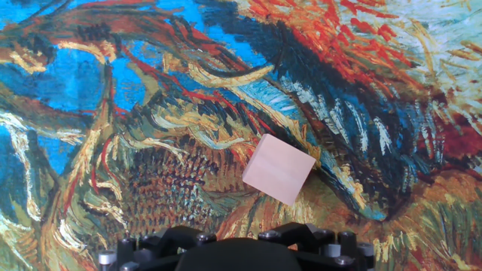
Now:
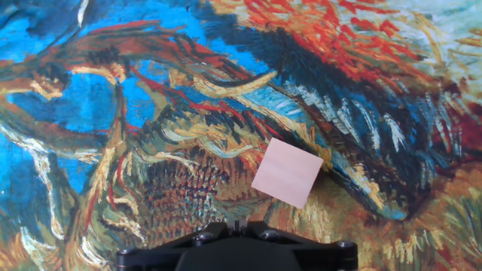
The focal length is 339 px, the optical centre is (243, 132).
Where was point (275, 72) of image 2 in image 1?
[272, 66]
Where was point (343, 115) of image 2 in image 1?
[335, 115]
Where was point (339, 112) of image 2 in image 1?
[331, 112]
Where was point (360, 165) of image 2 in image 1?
[347, 165]
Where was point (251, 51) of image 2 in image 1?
[249, 42]
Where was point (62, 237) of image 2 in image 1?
[38, 218]
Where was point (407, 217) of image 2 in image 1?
[387, 219]
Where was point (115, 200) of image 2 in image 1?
[98, 184]
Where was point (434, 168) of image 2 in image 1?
[416, 173]
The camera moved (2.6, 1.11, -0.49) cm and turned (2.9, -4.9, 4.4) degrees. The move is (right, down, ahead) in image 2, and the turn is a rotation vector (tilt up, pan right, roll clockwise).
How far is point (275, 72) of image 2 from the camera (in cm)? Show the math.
Same point in image 1: (272, 66)
Lens distortion: small
Without the rotation = (272, 66) rotated by (-2.9, 4.9, -4.4) degrees = (297, 80)
Parallax in x = 297 − 275 = 22 px
Pixels from centre = 297 − 243 = 54 px
Depth = (focal length × move right − pixels from centre × move ahead) ÷ parallax = (339 × 2.6 − 54 × (-0.49)) ÷ 22 = (881.4 − (-26.46)) ÷ 22 = 907.86 ÷ 22 = 41.3 cm
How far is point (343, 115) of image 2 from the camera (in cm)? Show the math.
Same point in image 1: (335, 115)
Lens distortion: small
Without the rotation = (335, 115) rotated by (-2.9, 4.9, -4.4) degrees = (366, 124)
Parallax in x = 366 − 343 = 23 px
Pixels from centre = 366 − 243 = 123 px
Depth = (focal length × move right − pixels from centre × move ahead) ÷ parallax = (339 × 2.6 − 123 × (-0.49)) ÷ 23 = (881.4 − (-60.27)) ÷ 23 = 941.67 ÷ 23 = 40.9 cm
